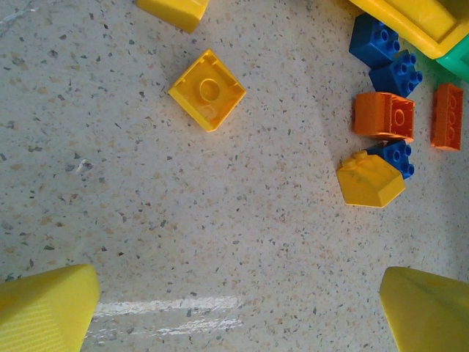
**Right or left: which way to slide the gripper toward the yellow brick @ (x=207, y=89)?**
left

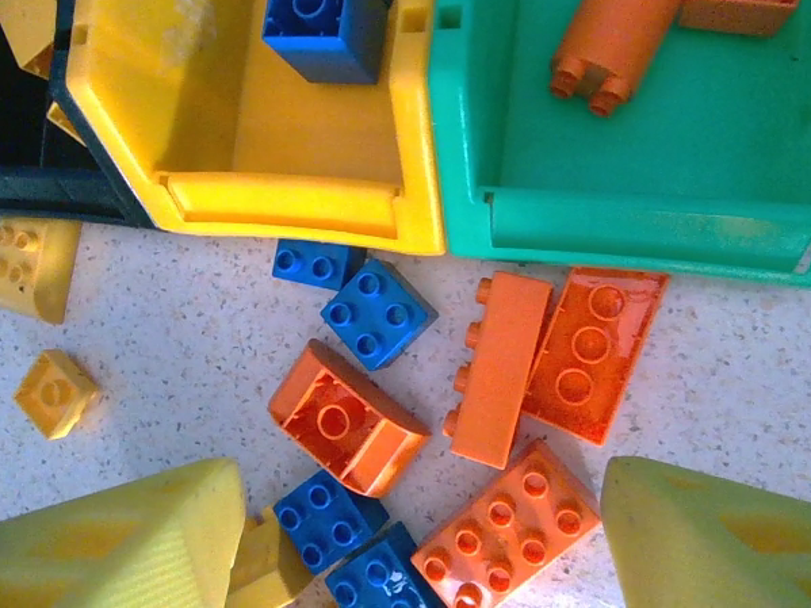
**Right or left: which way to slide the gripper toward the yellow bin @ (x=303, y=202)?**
left

